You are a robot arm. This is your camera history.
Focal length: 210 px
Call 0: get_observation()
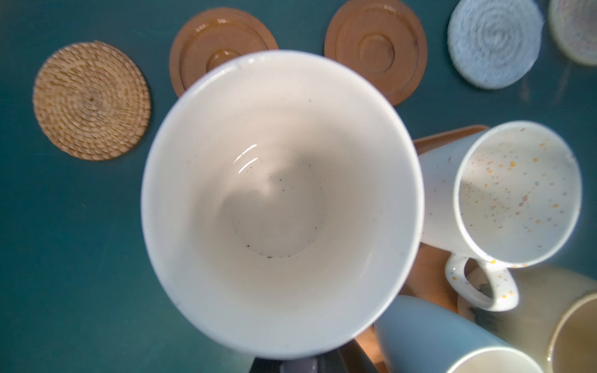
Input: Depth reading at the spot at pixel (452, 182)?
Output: Approximately 13.5 cm
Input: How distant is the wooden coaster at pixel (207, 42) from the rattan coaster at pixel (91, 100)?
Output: Approximately 12.3 cm
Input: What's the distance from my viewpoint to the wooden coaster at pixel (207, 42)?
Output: Approximately 20.4 cm
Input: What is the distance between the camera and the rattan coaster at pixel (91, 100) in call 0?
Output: Approximately 20.2 cm
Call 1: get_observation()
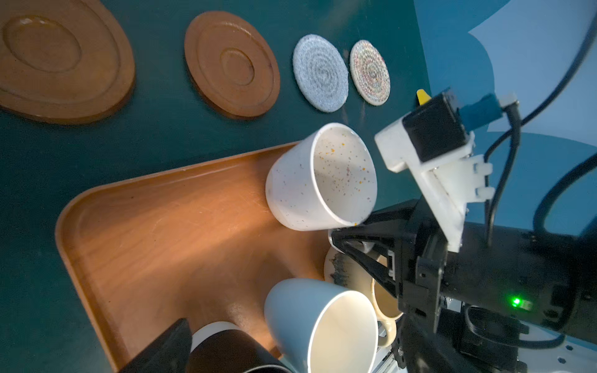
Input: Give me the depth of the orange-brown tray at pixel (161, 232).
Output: Approximately 19.2 cm
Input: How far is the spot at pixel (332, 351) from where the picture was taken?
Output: Approximately 22.2 cm
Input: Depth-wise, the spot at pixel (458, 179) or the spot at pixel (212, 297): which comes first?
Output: The spot at pixel (458, 179)
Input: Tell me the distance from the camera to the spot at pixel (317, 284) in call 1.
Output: Approximately 20.6 cm
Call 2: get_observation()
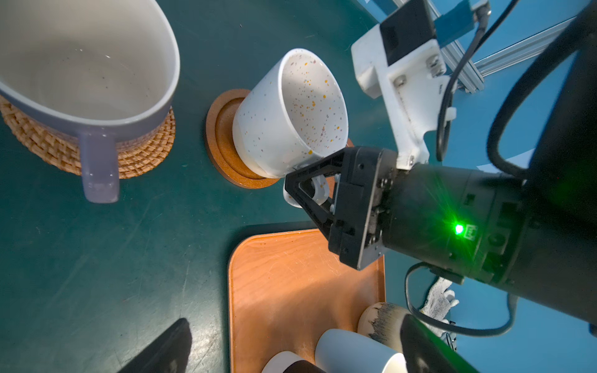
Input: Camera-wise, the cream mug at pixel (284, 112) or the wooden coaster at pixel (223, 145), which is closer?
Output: The cream mug
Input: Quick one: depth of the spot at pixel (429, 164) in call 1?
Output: Approximately 12.9 cm
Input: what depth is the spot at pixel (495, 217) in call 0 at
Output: Approximately 18.0 cm
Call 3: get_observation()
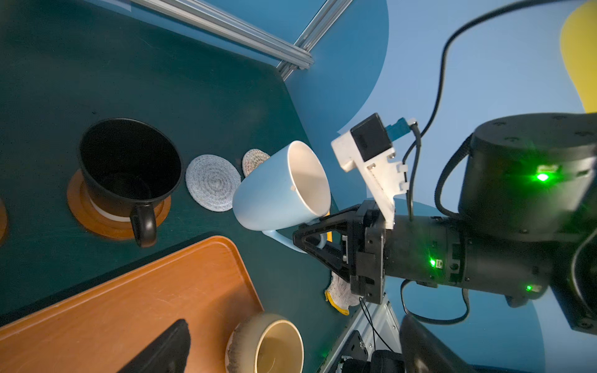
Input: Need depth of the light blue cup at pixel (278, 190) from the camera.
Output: Approximately 21.1 cm
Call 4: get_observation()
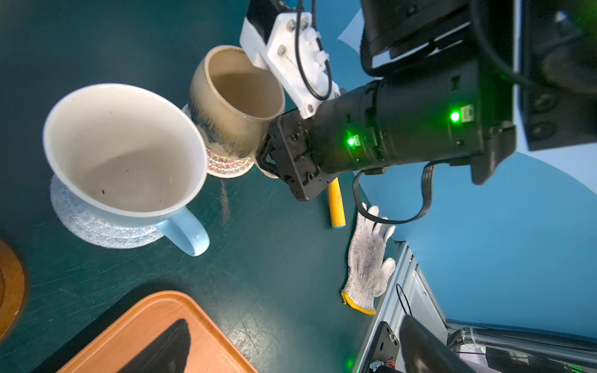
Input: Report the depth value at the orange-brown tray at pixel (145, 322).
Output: Approximately 19.7 cm
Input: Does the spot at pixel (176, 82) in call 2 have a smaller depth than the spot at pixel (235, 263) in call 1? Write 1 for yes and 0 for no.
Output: 1
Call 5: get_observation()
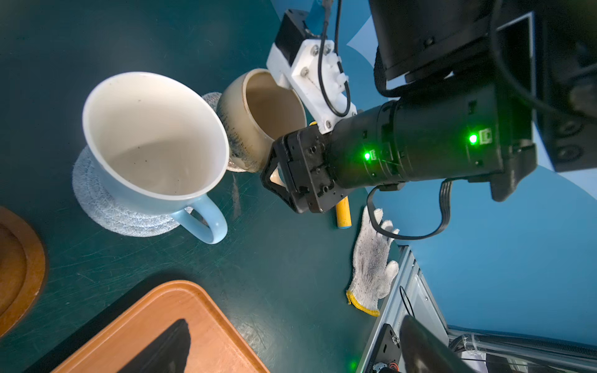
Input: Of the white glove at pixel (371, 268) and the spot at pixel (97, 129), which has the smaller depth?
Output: The spot at pixel (97, 129)
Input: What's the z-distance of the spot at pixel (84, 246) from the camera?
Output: Approximately 17.8 cm
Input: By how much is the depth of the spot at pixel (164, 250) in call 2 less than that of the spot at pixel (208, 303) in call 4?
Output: 4.0 cm
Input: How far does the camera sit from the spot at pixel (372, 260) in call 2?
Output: Approximately 12.2 cm
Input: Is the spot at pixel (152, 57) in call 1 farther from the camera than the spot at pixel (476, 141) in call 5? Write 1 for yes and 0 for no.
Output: 1
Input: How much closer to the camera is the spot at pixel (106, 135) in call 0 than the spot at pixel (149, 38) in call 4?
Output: 4.6 cm
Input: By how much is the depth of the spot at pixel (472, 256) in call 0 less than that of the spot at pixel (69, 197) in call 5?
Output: 3.6 cm
